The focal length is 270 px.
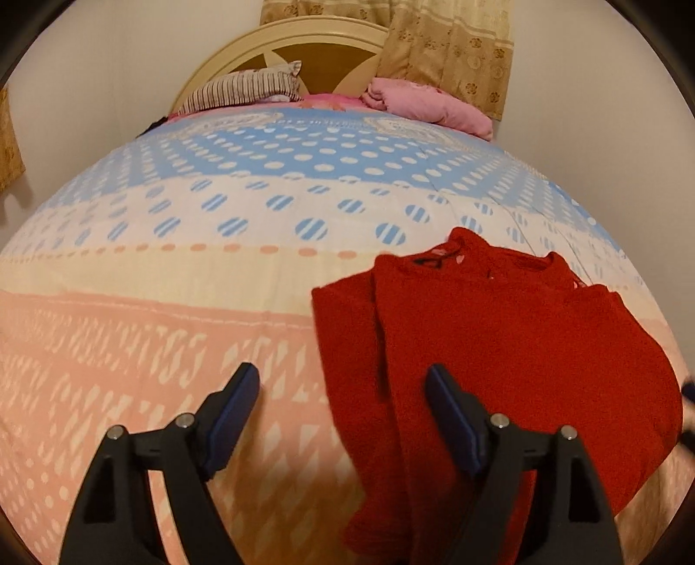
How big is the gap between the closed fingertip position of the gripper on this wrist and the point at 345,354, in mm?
13

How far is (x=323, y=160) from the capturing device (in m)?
0.37

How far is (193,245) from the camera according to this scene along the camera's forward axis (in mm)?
202

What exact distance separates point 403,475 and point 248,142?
1.811 ft

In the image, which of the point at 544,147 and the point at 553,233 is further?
the point at 544,147

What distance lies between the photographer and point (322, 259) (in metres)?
0.20

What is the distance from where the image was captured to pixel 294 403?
0.13 m

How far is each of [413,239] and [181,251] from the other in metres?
0.21

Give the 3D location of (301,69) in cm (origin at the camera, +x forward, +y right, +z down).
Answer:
(104.2, -20.8, -123.9)

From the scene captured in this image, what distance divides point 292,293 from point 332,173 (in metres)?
0.23

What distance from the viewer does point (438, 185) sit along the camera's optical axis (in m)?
0.35

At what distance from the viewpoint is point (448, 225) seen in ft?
0.87

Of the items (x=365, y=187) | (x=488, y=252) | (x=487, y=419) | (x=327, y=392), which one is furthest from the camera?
(x=365, y=187)

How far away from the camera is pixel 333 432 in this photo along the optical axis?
118mm

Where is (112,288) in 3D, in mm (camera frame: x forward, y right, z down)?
(160, -187, -6)

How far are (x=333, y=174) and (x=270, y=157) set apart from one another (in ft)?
0.40

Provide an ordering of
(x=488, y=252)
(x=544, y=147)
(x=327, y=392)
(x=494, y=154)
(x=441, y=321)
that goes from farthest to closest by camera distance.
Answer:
(x=544, y=147), (x=494, y=154), (x=488, y=252), (x=441, y=321), (x=327, y=392)

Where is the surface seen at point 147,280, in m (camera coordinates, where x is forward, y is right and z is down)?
(0.170, -0.152, -0.012)

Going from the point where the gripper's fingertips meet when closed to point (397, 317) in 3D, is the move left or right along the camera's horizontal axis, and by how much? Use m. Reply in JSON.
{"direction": "right", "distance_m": 0.033}

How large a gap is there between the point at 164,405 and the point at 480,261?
25.7 centimetres

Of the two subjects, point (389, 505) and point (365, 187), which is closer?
point (389, 505)

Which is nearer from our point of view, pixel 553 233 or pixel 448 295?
pixel 448 295

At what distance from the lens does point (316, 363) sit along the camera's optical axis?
145 mm

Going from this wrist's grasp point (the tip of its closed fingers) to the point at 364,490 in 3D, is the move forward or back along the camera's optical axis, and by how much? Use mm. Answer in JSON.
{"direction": "back", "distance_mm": 32}

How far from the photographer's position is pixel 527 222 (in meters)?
0.31

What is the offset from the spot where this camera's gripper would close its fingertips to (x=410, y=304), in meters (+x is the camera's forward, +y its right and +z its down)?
(0.028, 0.044, -0.030)

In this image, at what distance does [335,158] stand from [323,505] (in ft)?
1.39
